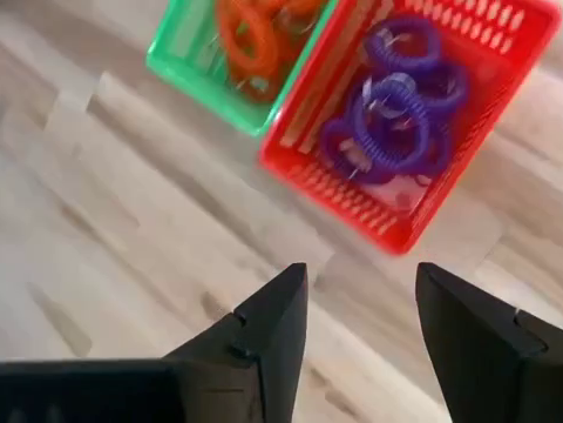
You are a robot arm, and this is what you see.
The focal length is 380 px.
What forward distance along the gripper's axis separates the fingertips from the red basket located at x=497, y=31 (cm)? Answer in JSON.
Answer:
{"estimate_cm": 15.0}
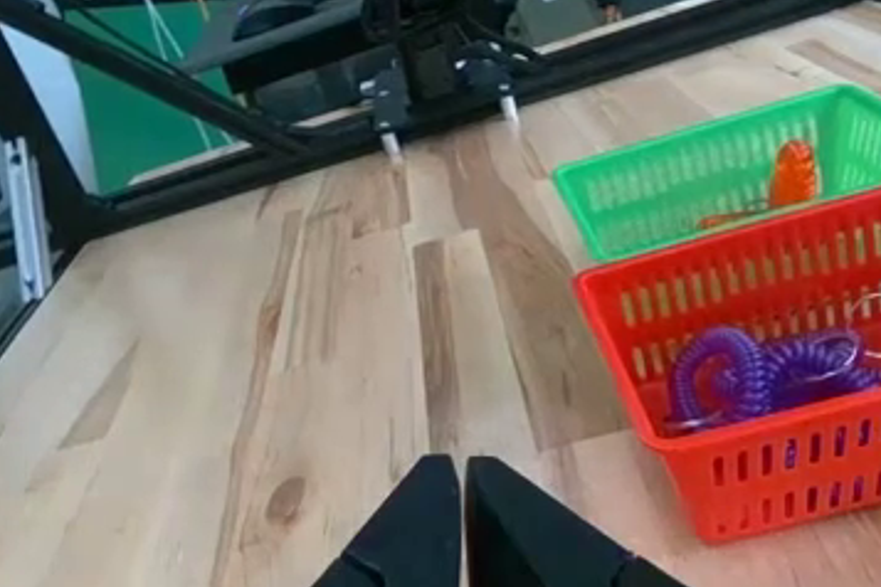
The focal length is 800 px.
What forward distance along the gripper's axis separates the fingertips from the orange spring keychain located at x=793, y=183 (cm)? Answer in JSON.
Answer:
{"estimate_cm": 24.3}
